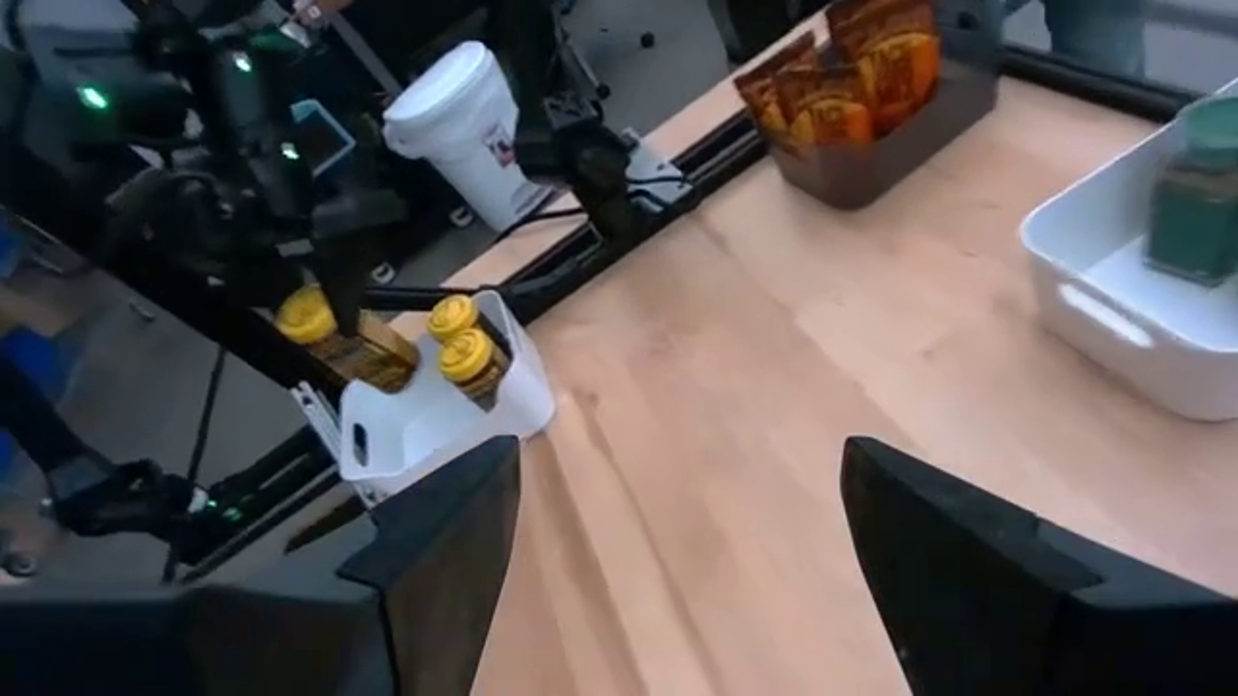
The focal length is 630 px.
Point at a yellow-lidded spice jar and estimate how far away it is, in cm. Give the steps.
Position in the image: (372, 356)
Endpoints: (290, 296), (405, 382)
Size in pixels = √((405 - 290)² + (382 - 296)²) = 144 px
Physical size ≈ 12.3 cm
Distance = focal length · physical size / size in pixels = 630 · 12.3 / 144 = 53.8 cm
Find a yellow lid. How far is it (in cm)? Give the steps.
Position in the image: (306, 325)
Endpoints: (280, 329), (327, 306)
Size in pixels = √((327 - 280)² + (329 - 306)²) = 52 px
Physical size ≈ 3.9 cm
Distance = focal length · physical size / size in pixels = 630 · 3.9 / 52 = 47.2 cm
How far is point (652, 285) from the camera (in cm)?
63.9
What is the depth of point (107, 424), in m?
3.267
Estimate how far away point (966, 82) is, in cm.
52.8
